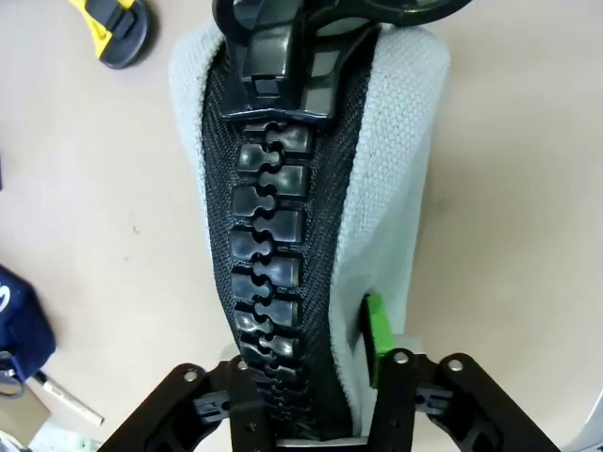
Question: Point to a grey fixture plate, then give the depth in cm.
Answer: No grey fixture plate visible

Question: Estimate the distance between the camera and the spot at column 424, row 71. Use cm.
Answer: 6.9 centimeters

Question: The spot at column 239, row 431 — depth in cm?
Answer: 7.6 centimeters

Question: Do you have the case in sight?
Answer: Yep

